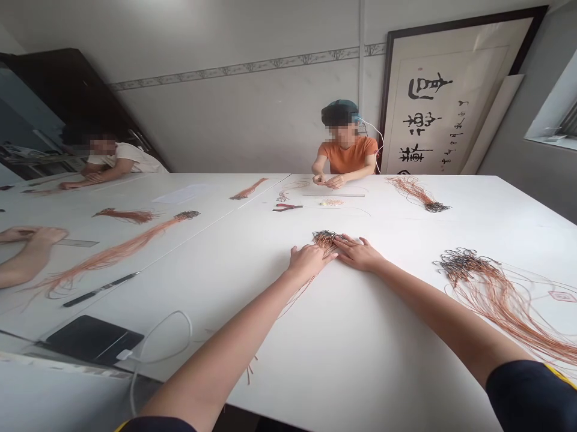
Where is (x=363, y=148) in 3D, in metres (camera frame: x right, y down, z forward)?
(0.435, -0.516, 1.023)

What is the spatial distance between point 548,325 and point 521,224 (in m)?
0.42

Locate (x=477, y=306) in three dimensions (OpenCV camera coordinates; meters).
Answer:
(0.371, 0.240, 0.298)

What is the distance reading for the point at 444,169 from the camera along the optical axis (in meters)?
1.55

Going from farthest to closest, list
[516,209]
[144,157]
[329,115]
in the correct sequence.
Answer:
[144,157]
[329,115]
[516,209]

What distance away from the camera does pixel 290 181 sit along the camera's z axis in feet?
3.81

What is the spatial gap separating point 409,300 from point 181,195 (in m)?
1.27

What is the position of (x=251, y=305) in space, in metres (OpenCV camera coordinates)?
(-0.057, 0.202, 0.348)

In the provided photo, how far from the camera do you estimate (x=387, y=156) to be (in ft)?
5.64

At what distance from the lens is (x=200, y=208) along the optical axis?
0.99 meters

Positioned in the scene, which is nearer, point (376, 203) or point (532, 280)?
point (532, 280)

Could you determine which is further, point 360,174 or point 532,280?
point 360,174

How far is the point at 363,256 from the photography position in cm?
43.7

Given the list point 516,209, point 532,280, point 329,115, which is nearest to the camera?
point 532,280

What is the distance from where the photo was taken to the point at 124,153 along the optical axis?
1880 mm

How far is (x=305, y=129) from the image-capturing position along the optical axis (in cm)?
189.3

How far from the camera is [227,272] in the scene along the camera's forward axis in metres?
0.53

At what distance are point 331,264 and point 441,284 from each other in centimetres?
25.9

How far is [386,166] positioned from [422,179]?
3.390ft

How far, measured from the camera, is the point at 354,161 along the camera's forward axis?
1.09 m

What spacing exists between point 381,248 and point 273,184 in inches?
32.75

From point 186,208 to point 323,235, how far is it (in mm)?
718

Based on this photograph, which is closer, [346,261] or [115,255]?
[346,261]
